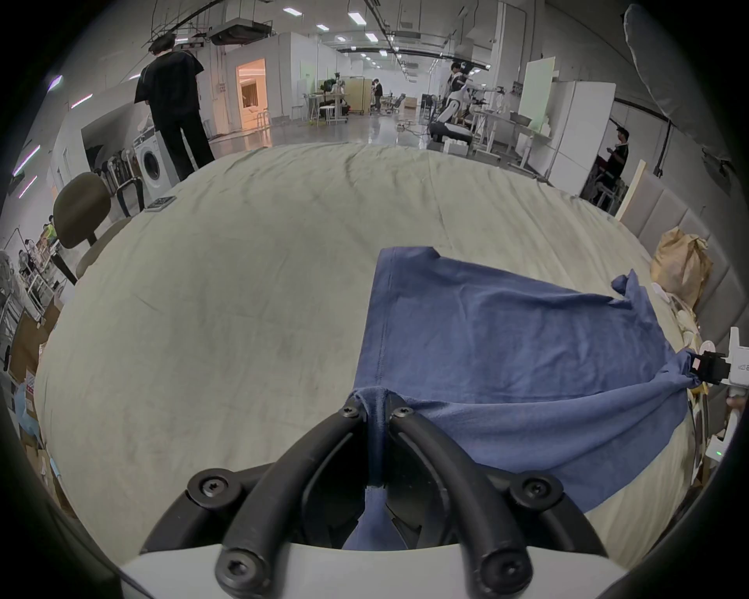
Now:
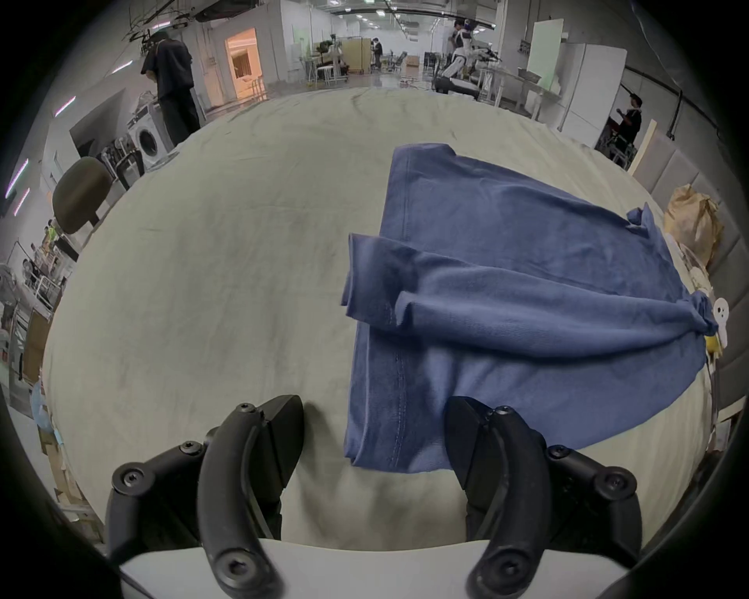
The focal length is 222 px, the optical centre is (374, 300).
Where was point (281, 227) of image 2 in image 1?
[269, 346]
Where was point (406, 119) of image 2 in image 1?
[396, 196]
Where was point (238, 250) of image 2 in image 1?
[231, 365]
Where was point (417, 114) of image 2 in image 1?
[408, 188]
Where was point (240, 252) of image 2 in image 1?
[233, 368]
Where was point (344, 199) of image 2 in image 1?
[327, 319]
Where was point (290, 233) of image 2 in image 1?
[277, 356]
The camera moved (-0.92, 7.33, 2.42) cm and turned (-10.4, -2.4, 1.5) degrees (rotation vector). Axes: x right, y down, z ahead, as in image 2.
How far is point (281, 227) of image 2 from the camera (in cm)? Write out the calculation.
Same point in image 1: (269, 346)
Lens distortion: too large to triangulate
Estimated depth ≈ 17.4 cm
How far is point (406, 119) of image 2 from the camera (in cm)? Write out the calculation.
Same point in image 1: (396, 196)
Lens distortion: too large to triangulate
Estimated depth ≈ 32.3 cm
